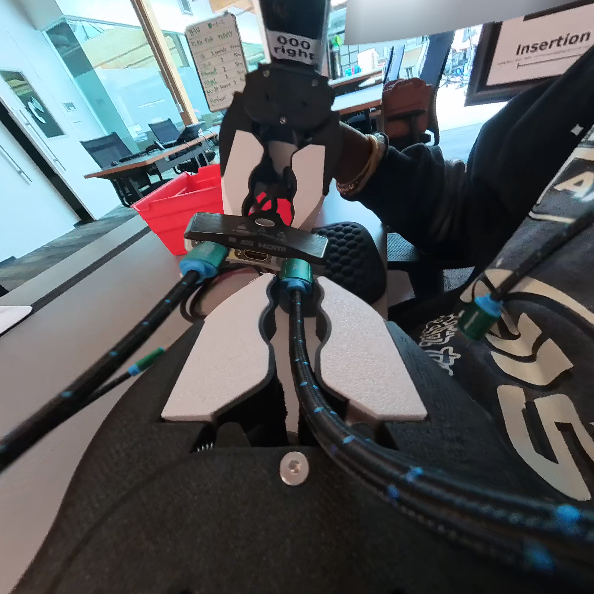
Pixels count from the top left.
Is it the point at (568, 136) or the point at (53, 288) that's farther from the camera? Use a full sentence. Of the pair the point at (568, 136) and the point at (53, 288), the one farther out is the point at (53, 288).
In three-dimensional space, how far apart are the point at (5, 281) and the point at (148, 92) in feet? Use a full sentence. distance from the point at (5, 281) to the point at (148, 92) is roughly 13.7 ft
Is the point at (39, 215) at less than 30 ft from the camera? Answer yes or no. yes
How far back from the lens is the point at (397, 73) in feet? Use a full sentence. The point at (397, 73) sits 7.9 ft from the camera.
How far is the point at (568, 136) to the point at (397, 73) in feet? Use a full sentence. The actual distance between the point at (568, 136) and the point at (397, 73) is close to 10.2 ft.
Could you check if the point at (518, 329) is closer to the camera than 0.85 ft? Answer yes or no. yes
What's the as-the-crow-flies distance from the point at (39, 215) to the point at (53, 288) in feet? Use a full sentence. The actual distance between the point at (39, 215) and the point at (53, 288) is close to 15.8 ft.
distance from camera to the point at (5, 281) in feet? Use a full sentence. The depth of the point at (5, 281) is 9.4 ft.
